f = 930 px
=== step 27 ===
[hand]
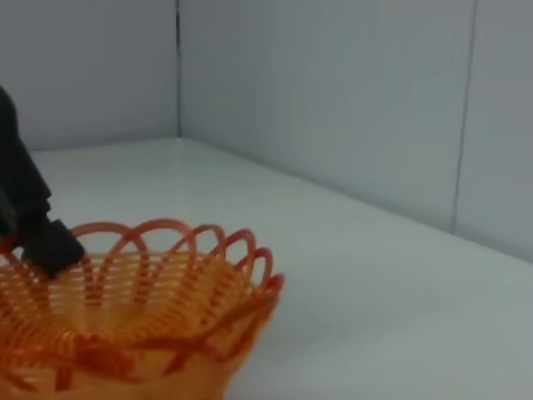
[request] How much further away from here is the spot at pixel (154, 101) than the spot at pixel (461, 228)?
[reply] roughly 12.7 inches
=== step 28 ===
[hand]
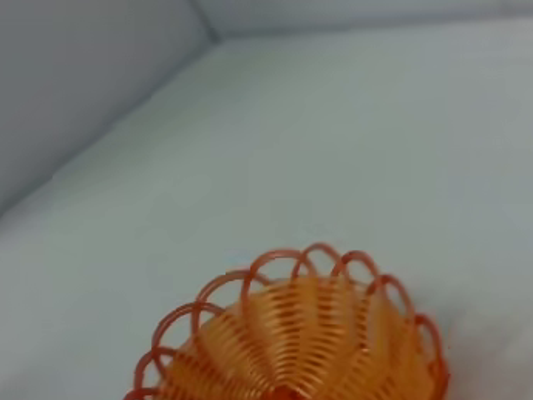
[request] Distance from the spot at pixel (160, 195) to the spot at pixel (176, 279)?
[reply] roughly 5.8 inches
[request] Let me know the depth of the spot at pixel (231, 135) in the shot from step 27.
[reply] roughly 37.9 inches
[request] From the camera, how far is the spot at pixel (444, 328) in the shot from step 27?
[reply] roughly 20.8 inches
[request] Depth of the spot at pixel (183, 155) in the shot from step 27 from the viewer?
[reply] roughly 37.2 inches
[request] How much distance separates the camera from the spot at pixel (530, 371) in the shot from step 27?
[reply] roughly 18.8 inches
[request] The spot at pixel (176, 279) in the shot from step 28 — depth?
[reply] roughly 23.5 inches
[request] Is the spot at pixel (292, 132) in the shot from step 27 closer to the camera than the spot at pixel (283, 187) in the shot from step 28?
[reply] no
